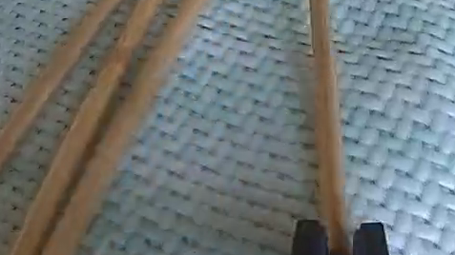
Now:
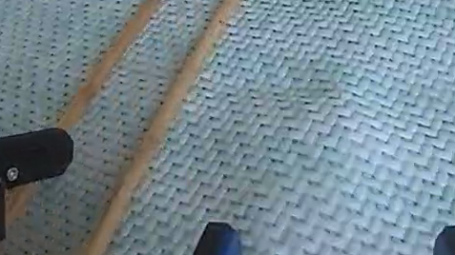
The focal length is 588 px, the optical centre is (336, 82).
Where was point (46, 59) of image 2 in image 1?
out of view
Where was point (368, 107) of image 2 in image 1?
out of view
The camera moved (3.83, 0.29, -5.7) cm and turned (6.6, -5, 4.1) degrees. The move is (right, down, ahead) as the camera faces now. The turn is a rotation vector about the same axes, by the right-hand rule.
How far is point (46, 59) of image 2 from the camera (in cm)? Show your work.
Same point in image 1: out of view, so can't triangulate
Depth ≈ 26.5 cm
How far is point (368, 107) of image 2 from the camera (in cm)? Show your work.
Same point in image 1: out of view, so can't triangulate
Depth ≈ 21.9 cm
